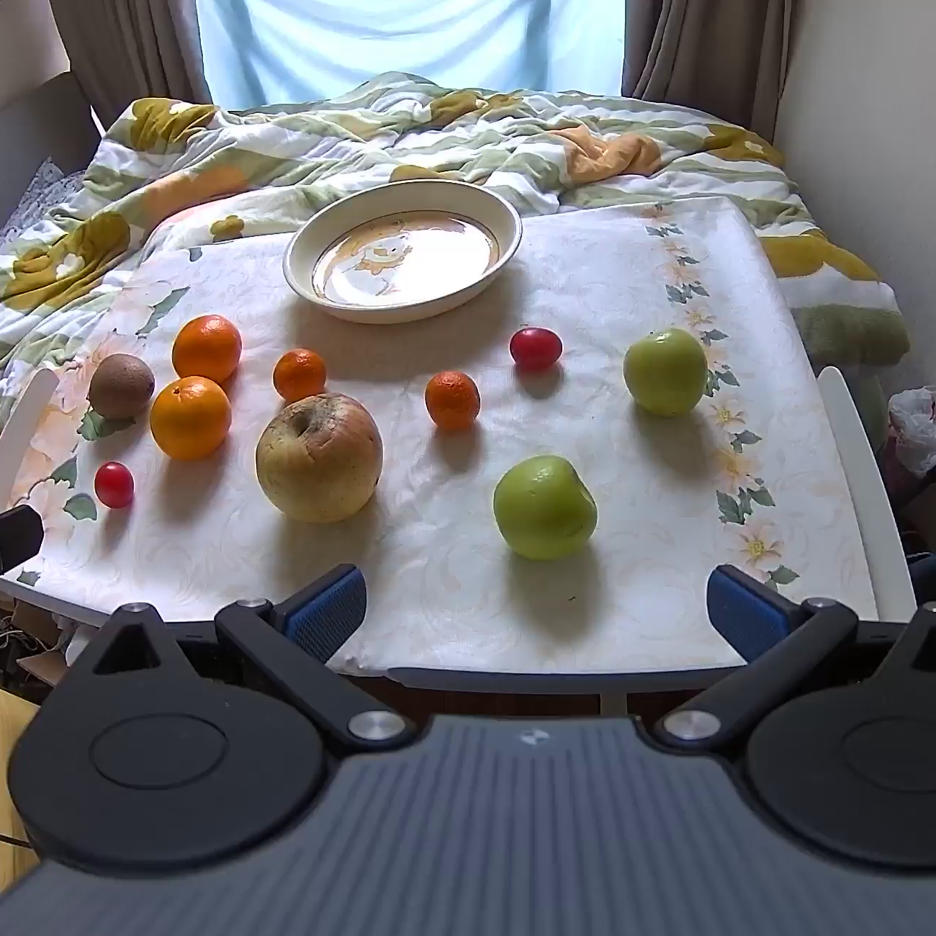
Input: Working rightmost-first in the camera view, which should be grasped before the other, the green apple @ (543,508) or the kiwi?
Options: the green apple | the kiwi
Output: the green apple
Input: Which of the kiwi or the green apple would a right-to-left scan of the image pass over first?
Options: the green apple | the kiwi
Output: the green apple
